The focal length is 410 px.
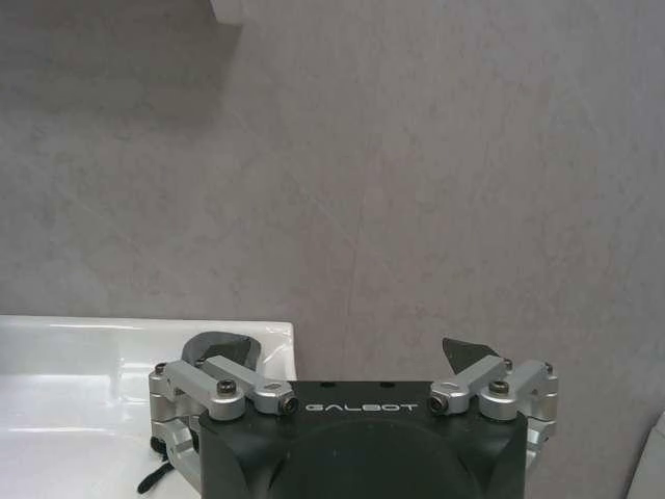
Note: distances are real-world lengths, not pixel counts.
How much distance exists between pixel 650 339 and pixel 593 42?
498mm

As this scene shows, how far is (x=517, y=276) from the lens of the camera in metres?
0.609

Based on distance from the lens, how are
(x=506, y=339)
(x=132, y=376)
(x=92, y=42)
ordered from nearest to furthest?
(x=92, y=42) → (x=132, y=376) → (x=506, y=339)

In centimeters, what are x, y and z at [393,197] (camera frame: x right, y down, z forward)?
(8.8, -7.3, 54.2)

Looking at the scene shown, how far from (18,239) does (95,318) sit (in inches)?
5.01

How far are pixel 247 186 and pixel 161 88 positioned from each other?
14.5 cm

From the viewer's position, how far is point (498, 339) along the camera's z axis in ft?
2.081

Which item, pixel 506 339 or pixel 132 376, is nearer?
pixel 132 376

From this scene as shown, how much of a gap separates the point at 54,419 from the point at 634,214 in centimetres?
82.2

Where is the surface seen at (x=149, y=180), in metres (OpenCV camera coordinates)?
(-0.212, -0.085, 0.483)

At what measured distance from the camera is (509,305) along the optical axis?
0.621m

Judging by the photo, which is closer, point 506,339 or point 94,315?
point 94,315

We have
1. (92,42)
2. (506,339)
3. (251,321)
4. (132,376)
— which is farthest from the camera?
(506,339)

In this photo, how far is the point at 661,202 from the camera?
61.5cm

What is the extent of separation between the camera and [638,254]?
0.635 m

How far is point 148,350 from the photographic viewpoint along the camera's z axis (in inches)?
19.93

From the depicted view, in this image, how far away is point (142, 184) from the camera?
483 mm

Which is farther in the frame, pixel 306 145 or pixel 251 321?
pixel 251 321

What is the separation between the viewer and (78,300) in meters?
0.508

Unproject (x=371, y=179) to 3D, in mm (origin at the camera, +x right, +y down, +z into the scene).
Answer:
(58, -94, 530)

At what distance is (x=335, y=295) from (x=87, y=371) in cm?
32.8

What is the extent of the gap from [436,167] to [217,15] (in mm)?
318

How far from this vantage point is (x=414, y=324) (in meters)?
0.601
